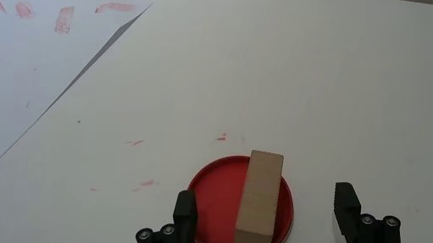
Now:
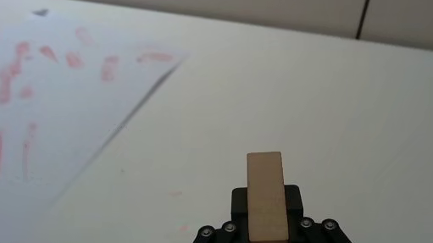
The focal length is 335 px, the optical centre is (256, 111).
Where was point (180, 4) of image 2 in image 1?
out of view
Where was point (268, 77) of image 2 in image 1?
[235, 27]
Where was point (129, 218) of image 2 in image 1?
[84, 168]
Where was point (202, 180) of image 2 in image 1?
[162, 130]
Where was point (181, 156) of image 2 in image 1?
[141, 106]
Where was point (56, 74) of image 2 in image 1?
[4, 26]
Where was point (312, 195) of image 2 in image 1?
[277, 142]
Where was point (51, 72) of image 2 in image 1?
out of view
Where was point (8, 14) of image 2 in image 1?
out of view
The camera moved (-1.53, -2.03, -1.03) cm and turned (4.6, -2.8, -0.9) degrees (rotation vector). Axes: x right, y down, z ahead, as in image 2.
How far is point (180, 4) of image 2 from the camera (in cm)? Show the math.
Match in image 1: out of view, so can't triangulate
Depth ≈ 40.7 cm
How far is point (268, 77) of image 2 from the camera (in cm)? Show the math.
Match in image 1: (235, 27)
Lens distortion: small
Corrected for the turn = (235, 27) rotated by (-4.6, 2.8, 0.9) degrees = (253, 55)
Shift in y = 55 - 77 = -22 px
Pixels from centre = 55 - 111 = -56 px
Depth = (focal length · move down - pixels from centre · move ahead) / shift = (335 · (-2.03) - (-56) · (-1.03)) / (-22) = (-680.05 - 57.68) / (-22) = -737.73 / (-22) = 33.5 cm
